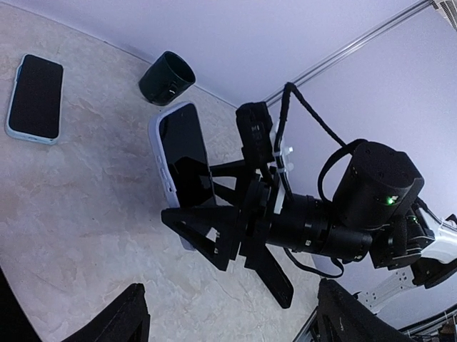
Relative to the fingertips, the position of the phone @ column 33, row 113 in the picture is higher.
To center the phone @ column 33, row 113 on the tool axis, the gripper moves 24.0 cm left and 4.6 cm up.
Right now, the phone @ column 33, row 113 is 30.7 cm from the gripper tips.
